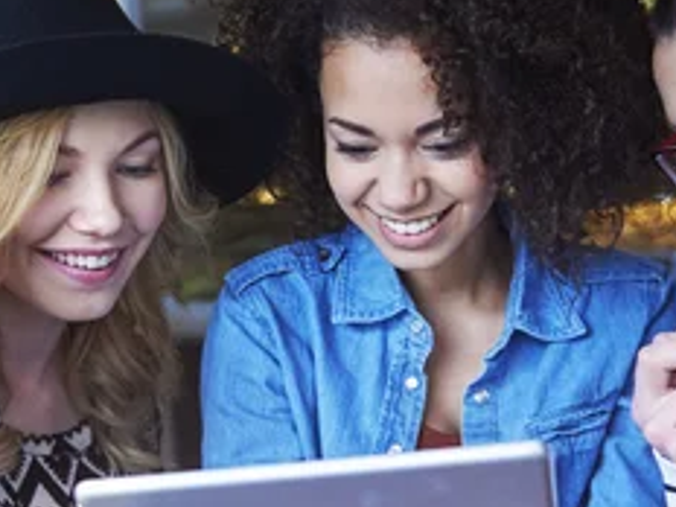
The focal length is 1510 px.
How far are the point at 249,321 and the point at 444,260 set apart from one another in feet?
0.80

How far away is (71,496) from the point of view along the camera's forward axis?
166cm

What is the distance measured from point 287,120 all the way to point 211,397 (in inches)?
13.5

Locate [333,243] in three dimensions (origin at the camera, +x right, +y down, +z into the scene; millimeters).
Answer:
(-6, -12, 1870)

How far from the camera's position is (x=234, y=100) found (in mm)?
1719

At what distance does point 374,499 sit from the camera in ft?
3.38

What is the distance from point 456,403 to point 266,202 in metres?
1.80

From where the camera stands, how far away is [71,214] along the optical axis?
1584 millimetres

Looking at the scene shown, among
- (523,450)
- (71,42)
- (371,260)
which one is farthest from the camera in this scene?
(371,260)

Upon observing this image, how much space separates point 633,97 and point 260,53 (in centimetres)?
47

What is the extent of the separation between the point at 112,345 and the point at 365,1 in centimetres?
50

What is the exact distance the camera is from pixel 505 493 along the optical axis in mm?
1031

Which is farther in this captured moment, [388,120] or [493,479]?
[388,120]

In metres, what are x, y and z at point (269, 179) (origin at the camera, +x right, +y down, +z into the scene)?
(-0.09, -0.10, 2.01)

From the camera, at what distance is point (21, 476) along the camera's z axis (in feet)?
5.35

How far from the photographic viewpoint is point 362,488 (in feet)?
3.34

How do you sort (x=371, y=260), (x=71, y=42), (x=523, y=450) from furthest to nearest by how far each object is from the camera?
(x=371, y=260) > (x=71, y=42) > (x=523, y=450)

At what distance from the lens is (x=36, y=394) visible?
1714 millimetres

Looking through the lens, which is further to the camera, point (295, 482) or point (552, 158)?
point (552, 158)

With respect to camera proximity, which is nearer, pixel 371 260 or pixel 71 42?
pixel 71 42

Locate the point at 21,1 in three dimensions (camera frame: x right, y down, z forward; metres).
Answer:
(-0.35, -0.27, 1.66)

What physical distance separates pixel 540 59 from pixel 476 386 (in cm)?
38

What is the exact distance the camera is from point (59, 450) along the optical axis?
168 cm
